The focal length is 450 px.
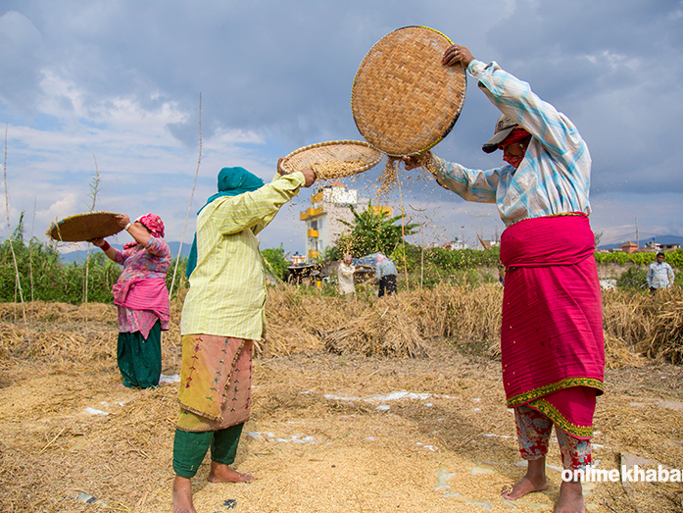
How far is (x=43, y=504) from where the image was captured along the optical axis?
1975 mm

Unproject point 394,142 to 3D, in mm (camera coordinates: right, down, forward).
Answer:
(301, -649, 2585)

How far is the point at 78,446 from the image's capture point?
2.64 metres

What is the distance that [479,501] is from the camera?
200 centimetres

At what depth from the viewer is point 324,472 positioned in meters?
2.26

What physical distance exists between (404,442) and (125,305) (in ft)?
8.95

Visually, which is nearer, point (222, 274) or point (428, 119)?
point (222, 274)

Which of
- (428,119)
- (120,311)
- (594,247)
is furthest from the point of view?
(120,311)

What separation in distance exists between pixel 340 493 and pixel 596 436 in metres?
1.66

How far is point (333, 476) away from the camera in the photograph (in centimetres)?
222

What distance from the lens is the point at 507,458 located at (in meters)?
2.50

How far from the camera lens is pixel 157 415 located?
309cm

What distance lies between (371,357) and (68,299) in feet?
23.8

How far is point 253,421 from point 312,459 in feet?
2.99

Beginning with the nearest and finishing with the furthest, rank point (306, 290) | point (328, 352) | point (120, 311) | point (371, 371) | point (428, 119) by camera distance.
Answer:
1. point (428, 119)
2. point (120, 311)
3. point (371, 371)
4. point (328, 352)
5. point (306, 290)

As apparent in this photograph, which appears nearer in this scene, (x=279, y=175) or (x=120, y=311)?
(x=279, y=175)

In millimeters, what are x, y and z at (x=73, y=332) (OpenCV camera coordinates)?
(-3561, 1004, 5935)

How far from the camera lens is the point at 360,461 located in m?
2.41

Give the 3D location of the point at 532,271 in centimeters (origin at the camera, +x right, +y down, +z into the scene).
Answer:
(85, 7, 203)

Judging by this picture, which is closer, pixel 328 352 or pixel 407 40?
pixel 407 40

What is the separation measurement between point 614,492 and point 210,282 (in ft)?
6.77

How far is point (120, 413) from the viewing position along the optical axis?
3.15 m

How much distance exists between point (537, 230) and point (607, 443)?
1482mm
